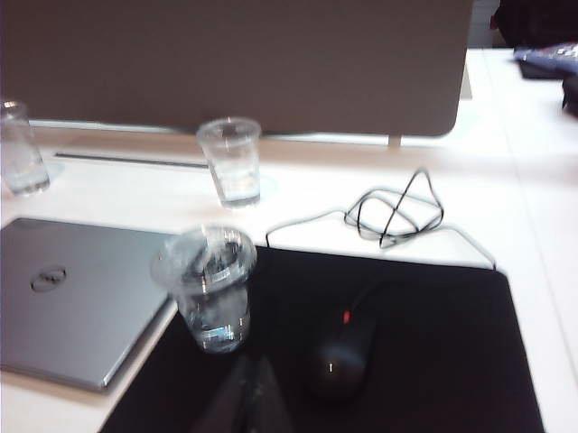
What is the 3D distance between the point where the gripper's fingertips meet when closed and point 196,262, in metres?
0.295

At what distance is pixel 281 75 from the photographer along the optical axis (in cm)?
76.2

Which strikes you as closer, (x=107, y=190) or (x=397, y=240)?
(x=397, y=240)

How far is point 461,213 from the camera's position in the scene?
59.2cm

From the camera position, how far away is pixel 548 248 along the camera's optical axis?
518 millimetres

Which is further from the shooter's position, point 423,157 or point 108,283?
point 423,157

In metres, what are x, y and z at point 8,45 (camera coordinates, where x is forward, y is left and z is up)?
(0.893, 0.624, 0.371)

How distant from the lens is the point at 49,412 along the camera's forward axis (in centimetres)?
38.3

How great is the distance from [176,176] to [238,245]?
40.8 centimetres

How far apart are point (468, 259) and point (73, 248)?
518mm

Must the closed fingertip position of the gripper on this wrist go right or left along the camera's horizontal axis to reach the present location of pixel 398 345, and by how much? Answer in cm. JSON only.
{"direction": "right", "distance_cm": 11.3}

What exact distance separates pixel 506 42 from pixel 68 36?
3323 millimetres

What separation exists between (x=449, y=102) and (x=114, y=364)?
0.634 m

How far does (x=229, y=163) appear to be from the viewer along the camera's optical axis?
0.586m

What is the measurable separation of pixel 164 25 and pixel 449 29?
19.76 inches

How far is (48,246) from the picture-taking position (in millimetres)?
568

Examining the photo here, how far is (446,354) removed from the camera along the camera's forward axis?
39.9 centimetres

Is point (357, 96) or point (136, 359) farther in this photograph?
point (357, 96)

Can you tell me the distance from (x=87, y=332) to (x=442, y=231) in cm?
45.0

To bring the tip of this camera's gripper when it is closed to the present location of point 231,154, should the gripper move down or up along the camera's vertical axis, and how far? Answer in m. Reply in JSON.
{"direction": "up", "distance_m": 0.122}

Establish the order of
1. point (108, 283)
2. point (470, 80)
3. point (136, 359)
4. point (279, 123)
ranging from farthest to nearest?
point (470, 80), point (279, 123), point (108, 283), point (136, 359)

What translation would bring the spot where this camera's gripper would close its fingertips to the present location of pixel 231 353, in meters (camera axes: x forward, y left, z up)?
(0.324, 0.055, -0.104)

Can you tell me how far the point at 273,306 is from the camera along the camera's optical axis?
46.7 centimetres

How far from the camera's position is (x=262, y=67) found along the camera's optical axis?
76.2cm

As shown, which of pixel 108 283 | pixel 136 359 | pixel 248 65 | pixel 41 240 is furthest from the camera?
pixel 248 65

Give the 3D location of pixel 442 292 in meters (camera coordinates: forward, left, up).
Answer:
(0.464, -0.168, -0.087)

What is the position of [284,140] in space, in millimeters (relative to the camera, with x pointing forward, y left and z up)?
(844, 21, 154)
